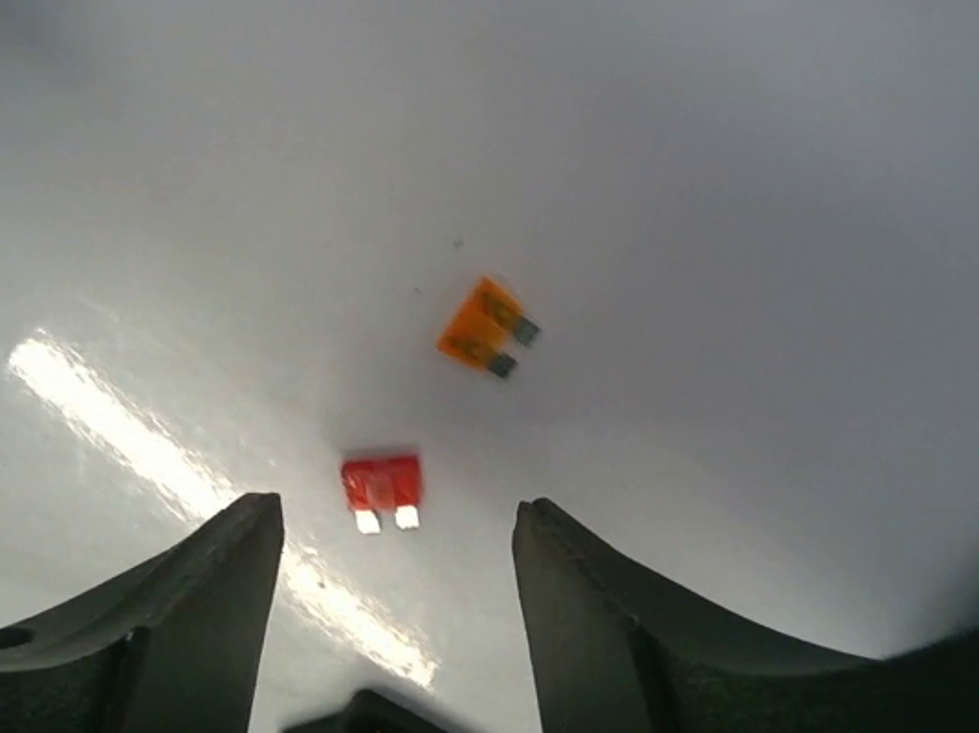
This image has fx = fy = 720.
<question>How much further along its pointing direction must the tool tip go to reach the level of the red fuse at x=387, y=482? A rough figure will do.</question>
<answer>0.02 meters</answer>
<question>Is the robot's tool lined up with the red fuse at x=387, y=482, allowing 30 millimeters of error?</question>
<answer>yes</answer>
